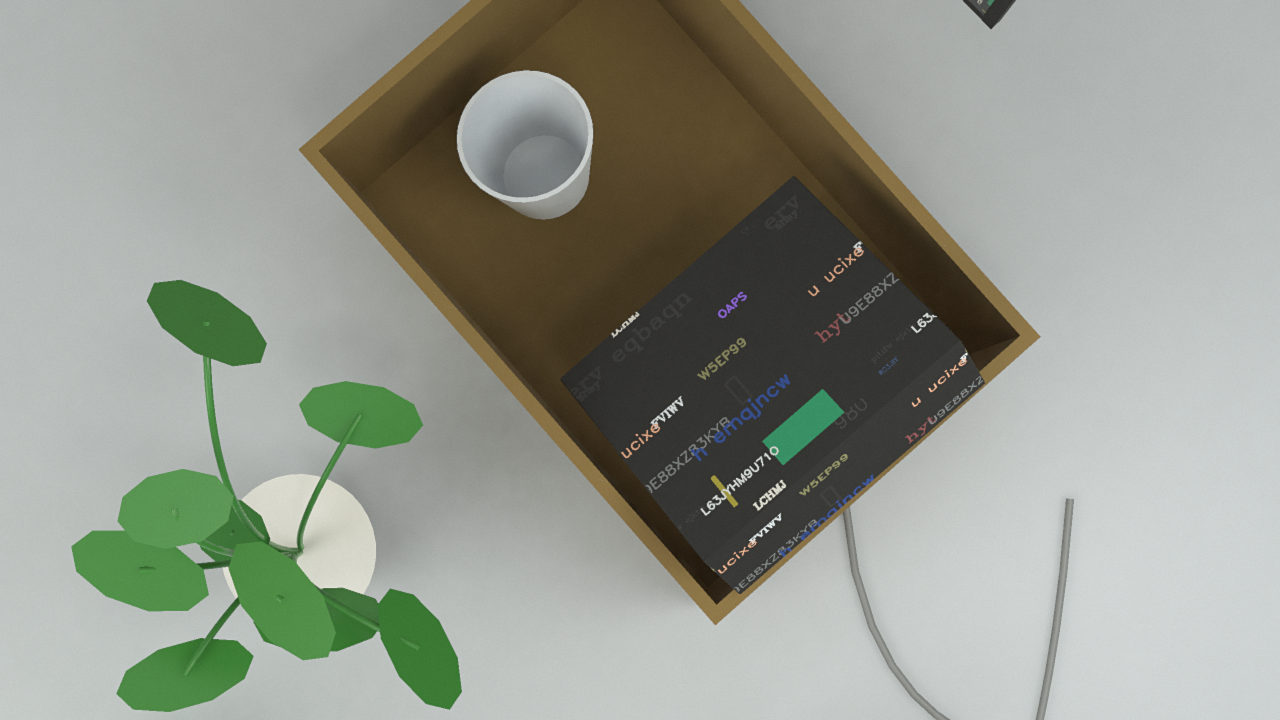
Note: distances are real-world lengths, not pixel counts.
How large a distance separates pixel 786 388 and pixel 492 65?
33.5 cm

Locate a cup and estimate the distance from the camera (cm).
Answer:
[528,143], 124.6 cm

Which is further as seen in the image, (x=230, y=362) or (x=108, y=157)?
(x=108, y=157)

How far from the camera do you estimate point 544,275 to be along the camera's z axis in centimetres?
128.0

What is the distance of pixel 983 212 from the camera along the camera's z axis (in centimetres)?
128.4

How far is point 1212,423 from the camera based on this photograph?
1.27 m

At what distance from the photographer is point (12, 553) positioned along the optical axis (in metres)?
1.27

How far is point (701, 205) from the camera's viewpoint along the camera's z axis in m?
1.28

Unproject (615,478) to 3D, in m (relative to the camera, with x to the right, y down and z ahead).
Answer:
(-0.017, 0.081, 1.272)

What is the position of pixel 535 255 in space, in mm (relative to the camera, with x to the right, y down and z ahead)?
(-72, -72, 1281)

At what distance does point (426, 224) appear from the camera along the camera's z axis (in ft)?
4.21

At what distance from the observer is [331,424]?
1.11m

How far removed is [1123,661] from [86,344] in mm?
746

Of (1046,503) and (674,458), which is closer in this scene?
(674,458)

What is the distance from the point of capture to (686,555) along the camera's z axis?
4.161ft

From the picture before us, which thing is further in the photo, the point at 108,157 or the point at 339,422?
the point at 108,157

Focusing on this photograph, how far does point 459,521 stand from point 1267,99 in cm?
63.2

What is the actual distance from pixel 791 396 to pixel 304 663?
0.41 meters
